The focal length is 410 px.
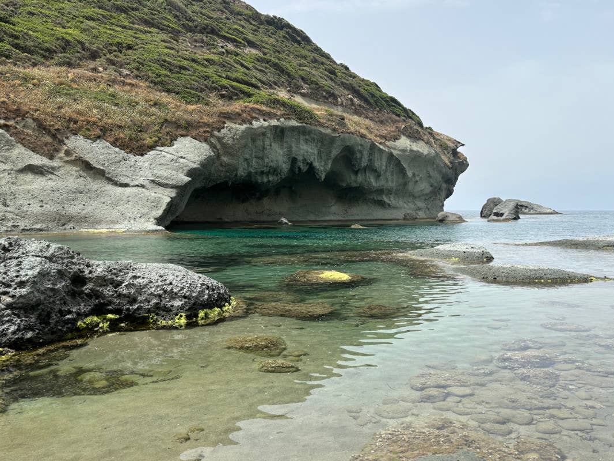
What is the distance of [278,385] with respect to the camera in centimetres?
498

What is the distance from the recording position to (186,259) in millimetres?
16929

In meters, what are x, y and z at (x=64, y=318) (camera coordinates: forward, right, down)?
(7.22, -4.27, 1.55)

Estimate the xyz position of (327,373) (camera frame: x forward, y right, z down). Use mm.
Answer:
(5367, 276, 1881)

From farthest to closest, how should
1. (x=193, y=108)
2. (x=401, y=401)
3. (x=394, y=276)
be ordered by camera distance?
1. (x=193, y=108)
2. (x=394, y=276)
3. (x=401, y=401)

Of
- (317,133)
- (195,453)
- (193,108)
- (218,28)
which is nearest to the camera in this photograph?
(195,453)

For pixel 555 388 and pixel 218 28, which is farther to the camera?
pixel 218 28

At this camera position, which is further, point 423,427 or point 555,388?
point 555,388

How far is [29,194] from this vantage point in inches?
1127

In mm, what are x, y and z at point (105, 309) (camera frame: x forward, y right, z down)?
(7984, -3929, 1530)

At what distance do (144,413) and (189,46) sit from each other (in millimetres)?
62986

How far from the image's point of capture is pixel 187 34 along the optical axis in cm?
6137

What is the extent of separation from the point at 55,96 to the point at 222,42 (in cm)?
3559

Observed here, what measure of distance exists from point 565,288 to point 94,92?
40.2 metres

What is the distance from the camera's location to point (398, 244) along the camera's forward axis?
25501mm

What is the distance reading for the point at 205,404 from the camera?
4464 mm

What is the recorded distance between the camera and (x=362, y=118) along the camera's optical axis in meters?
65.1

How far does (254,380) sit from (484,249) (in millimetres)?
16103

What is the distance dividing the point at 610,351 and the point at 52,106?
38722mm

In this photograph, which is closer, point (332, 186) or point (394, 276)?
point (394, 276)

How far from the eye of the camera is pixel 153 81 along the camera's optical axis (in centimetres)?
4444

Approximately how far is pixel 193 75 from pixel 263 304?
147 feet

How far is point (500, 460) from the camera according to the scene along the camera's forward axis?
342 cm
